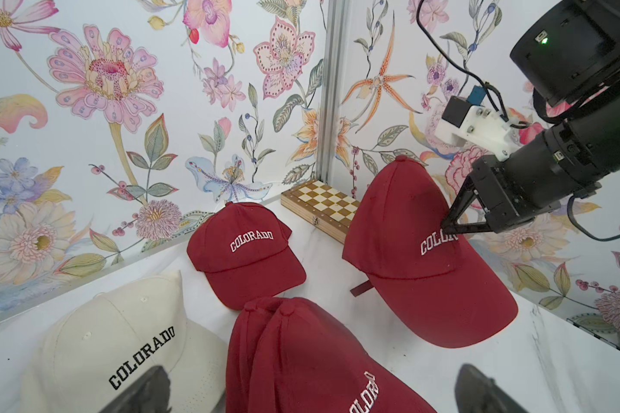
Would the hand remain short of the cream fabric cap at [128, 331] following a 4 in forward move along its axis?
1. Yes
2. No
1. Yes
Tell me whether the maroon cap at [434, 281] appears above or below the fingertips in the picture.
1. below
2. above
2. above
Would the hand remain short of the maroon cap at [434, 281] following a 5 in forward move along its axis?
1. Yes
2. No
1. Yes
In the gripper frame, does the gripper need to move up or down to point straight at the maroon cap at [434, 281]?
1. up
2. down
2. down
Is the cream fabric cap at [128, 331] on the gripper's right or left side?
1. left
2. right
1. left
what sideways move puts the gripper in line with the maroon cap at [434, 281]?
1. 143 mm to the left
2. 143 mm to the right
2. 143 mm to the right
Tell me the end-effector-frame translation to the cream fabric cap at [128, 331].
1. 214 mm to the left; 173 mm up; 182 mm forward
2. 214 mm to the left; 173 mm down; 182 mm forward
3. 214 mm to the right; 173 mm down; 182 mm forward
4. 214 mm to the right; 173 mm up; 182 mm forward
2. 214 mm to the left; 173 mm down; 182 mm forward
